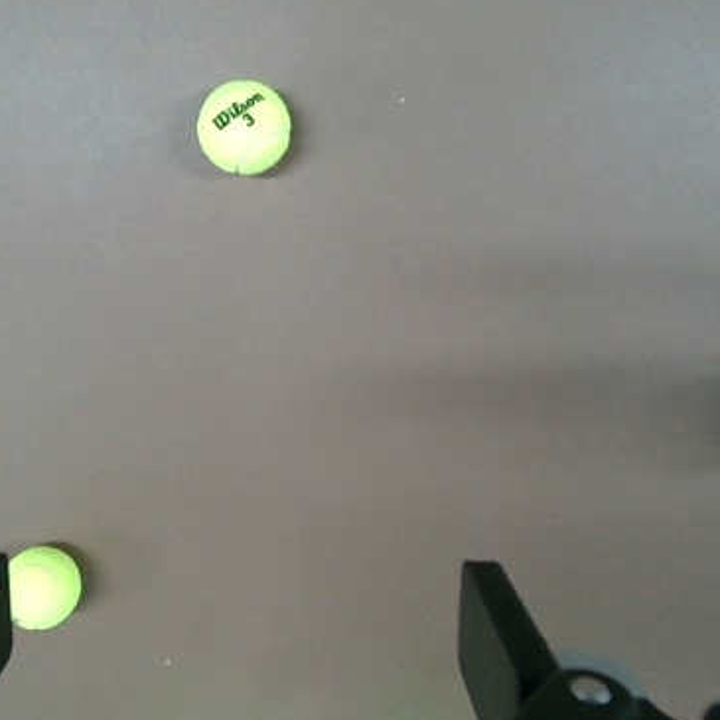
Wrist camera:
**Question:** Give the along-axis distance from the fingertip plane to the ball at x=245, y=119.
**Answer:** 39.4 centimetres

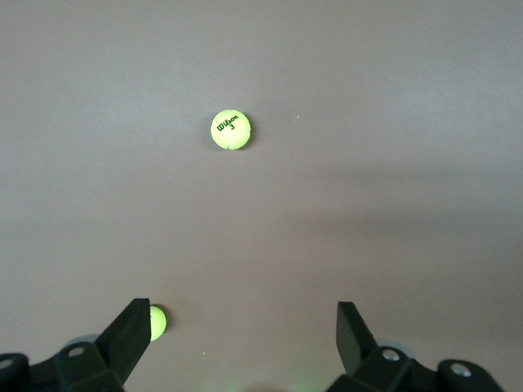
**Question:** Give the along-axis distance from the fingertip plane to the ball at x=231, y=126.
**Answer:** 37.9 centimetres

